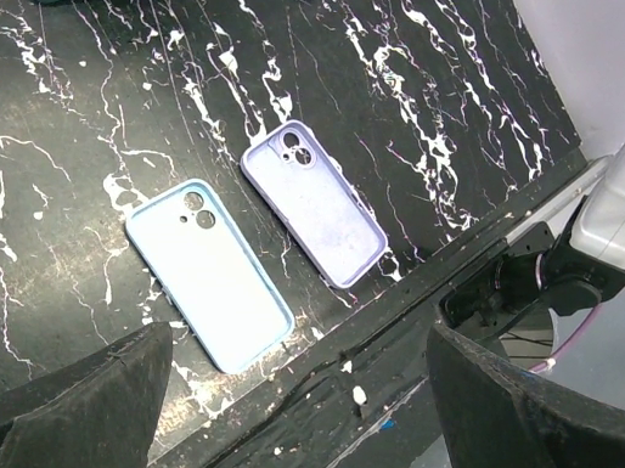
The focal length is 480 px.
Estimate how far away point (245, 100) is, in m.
0.423
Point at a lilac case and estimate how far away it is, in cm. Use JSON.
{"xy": [287, 165], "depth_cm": 43.0}
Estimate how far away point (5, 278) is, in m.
0.324
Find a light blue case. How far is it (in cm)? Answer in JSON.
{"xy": [209, 271], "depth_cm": 38.6}
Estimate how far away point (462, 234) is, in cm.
51.8
